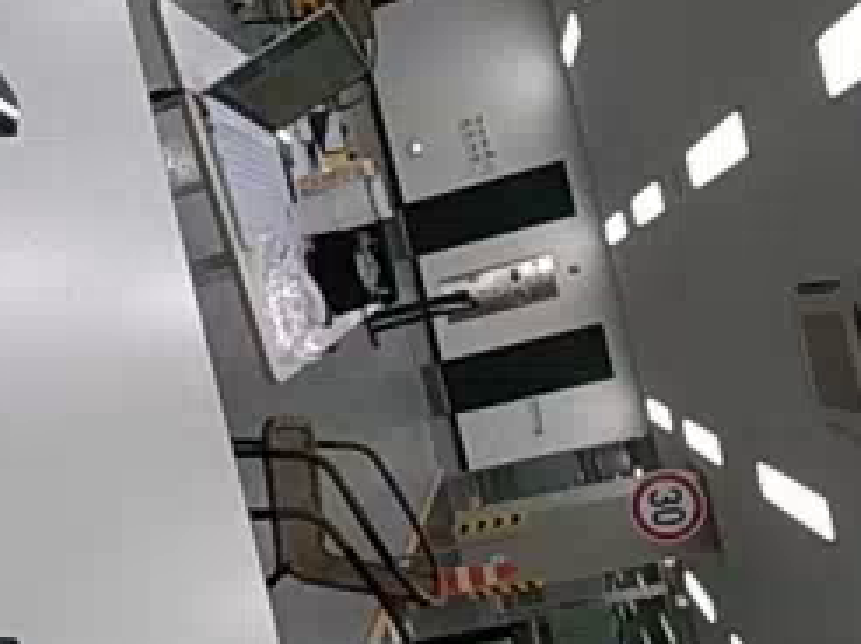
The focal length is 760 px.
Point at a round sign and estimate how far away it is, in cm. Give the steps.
Pixel: (670, 505)
Edge pixels: (668, 470), (668, 544)
Apparent size = 544 − 470 = 74 px
Actual size ≈ 45.8 cm
Depth = focal length × actual size ÷ apparent size = 760 × 45.8 ÷ 74 = 470.4 cm
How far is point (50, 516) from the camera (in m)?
0.424
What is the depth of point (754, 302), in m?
5.047
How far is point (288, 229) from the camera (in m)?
1.442
